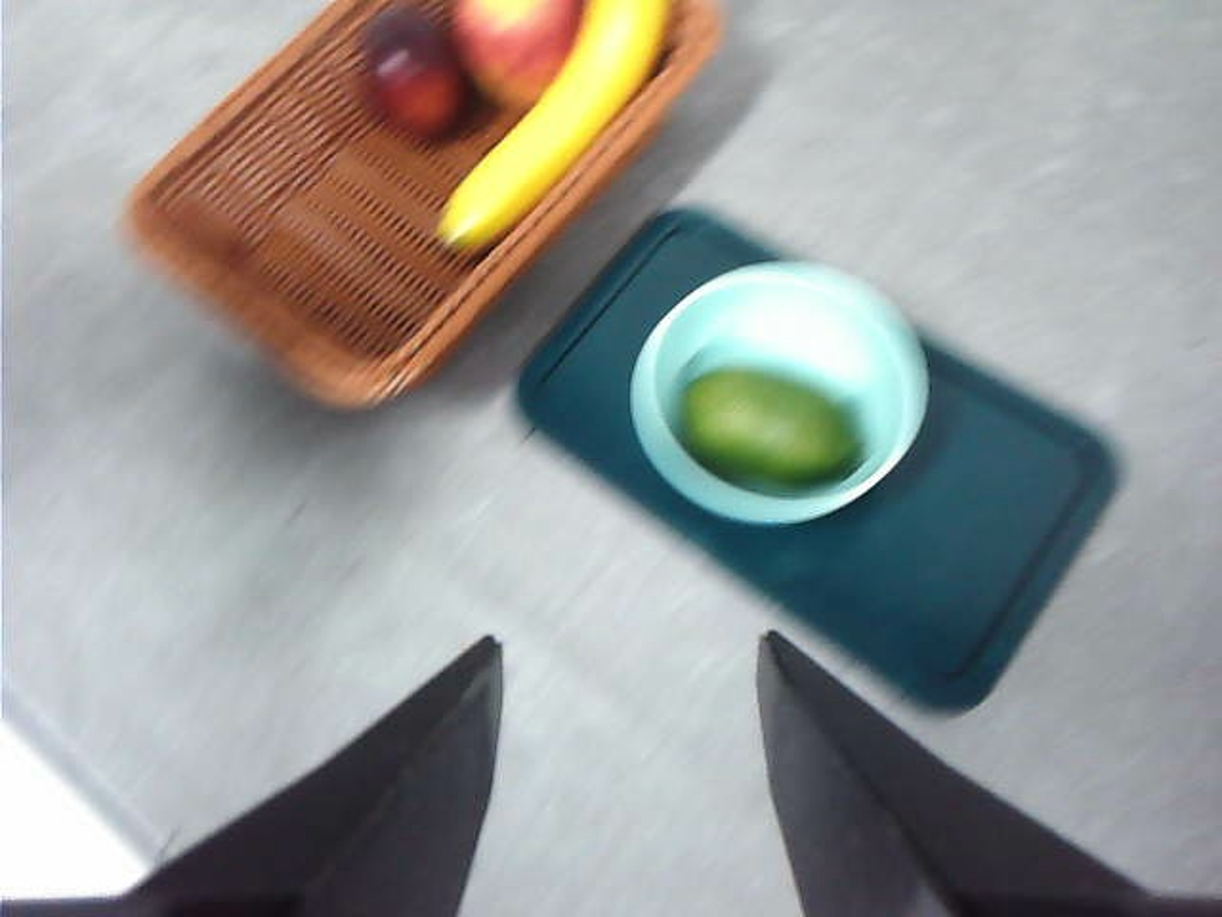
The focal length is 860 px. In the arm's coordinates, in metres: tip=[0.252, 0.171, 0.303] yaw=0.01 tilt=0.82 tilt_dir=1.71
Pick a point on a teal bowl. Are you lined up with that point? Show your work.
Teal bowl: pixel (841, 329)
Going straight down, the gripper lands at: (706, 795)
Offset right in the picture ≈ 0.069 m
Offset up in the picture ≈ 0.196 m
Picture right, in the arm's axes = (cos(yaw), sin(yaw)) = (cos(0.01), sin(0.01)) = (1.000, 0.010)
Picture up, in the arm's axes = (-sin(yaw), cos(yaw)) = (-0.010, 1.000)
Move = offset right * picture right + offset up * picture up = 0.069 * (1.000, 0.010) + 0.196 * (-0.010, 1.000) = (0.067, 0.197) m
Goal = tip + move = (0.252, 0.171) + (0.067, 0.197) = (0.319, 0.368) m
Length of the move = sqrt(0.067^2 + 0.197^2) = 0.208 m
Lined up (within 0.02 m)? 0.208 >= 0.02, so no
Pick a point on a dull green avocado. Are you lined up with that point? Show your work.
Dull green avocado: pixel (770, 428)
Going straight down, the gripper lands at: (706, 795)
Offset right in the picture ≈ 0.034 m
Offset up in the picture ≈ 0.144 m
Picture right, in the arm's axes = (cos(yaw), sin(yaw)) = (cos(0.01), sin(0.01)) = (1.000, 0.010)
Picture up, in the arm's axes = (-sin(yaw), cos(yaw)) = (-0.010, 1.000)
Move = offset right * picture right + offset up * picture up = 0.034 * (1.000, 0.010) + 0.144 * (-0.010, 1.000) = (0.033, 0.144) m
Goal = tip + move = (0.252, 0.171) + (0.033, 0.144) = (0.285, 0.315) m
Length of the move = sqrt(0.033^2 + 0.144^2) = 0.148 m
Lined up (within 0.02 m)? 0.148 >= 0.02, so no
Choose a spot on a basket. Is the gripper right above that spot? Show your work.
Basket: pixel (323, 232)
Going straight down, the gripper lands at: (706, 795)
Offset right in the picture ≈ -0.204 m
Offset up in the picture ≈ 0.291 m
Picture right, in the arm's axes = (cos(yaw), sin(yaw)) = (cos(0.01), sin(0.01)) = (1.000, 0.010)
Picture up, in the arm's axes = (-sin(yaw), cos(yaw)) = (-0.010, 1.000)
Move = offset right * picture right + offset up * picture up = -0.204 * (1.000, 0.010) + 0.291 * (-0.010, 1.000) = (-0.207, 0.289) m
Goal = tip + move = (0.252, 0.171) + (-0.207, 0.289) = (0.045, 0.460) m
Length of the move = sqrt((-0.207)^2 + 0.289^2) = 0.355 m
Lined up (within 0.02 m)? 0.355 >= 0.02, so no
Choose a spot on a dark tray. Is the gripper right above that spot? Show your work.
Dark tray: pixel (995, 553)
Going straight down, the gripper lands at: (706, 795)
Offset right in the picture ≈ 0.135 m
Offset up in the picture ≈ 0.105 m
Picture right, in the arm's axes = (cos(yaw), sin(yaw)) = (cos(0.01), sin(0.01)) = (1.000, 0.010)
Picture up, in the arm's axes = (-sin(yaw), cos(yaw)) = (-0.010, 1.000)
Move = offset right * picture right + offset up * picture up = 0.135 * (1.000, 0.010) + 0.105 * (-0.010, 1.000) = (0.134, 0.106) m
Goal = tip + move = (0.252, 0.171) + (0.134, 0.106) = (0.386, 0.277) m
Length of the move = sqrt(0.134^2 + 0.106^2) = 0.171 m
Lined up (within 0.02 m)? 0.171 >= 0.02, so no
